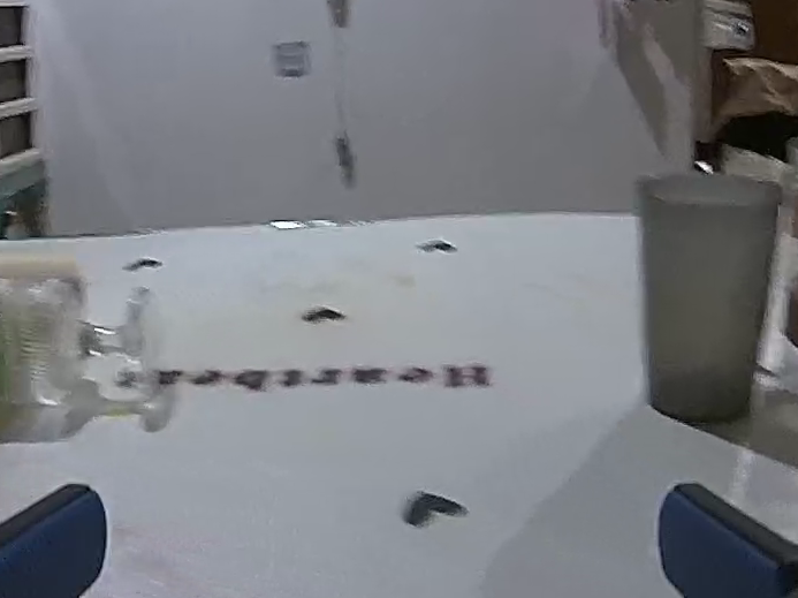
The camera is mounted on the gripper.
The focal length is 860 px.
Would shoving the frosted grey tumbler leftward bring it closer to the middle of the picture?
Yes.

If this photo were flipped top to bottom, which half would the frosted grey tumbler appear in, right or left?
Right.

